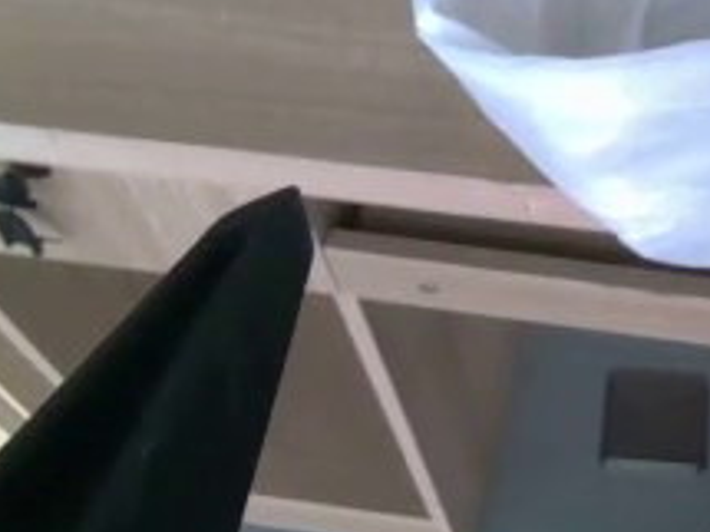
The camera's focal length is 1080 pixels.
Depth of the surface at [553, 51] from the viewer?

0.505 m

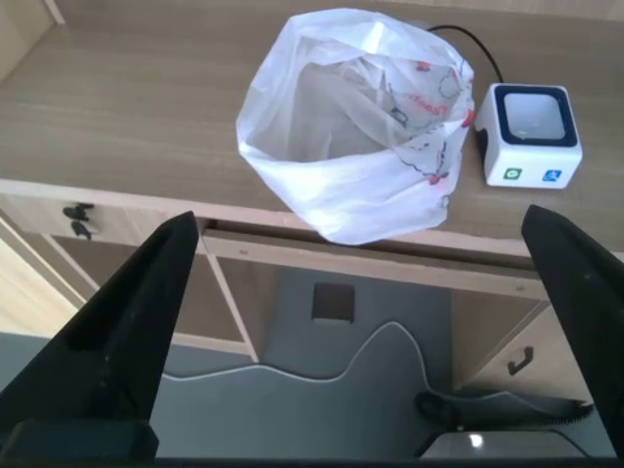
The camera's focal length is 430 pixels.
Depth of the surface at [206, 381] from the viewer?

1.065 m

